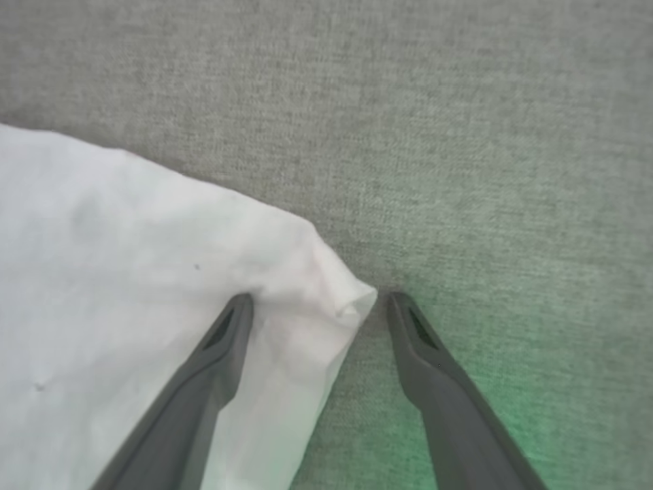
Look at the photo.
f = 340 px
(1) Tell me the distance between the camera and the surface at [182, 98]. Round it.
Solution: 10 centimeters
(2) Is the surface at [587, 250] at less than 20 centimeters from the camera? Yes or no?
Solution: yes
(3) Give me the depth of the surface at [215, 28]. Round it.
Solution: 10 centimeters
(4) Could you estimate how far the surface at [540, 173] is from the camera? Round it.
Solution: 9 centimeters
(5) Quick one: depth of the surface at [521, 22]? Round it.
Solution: 9 centimeters
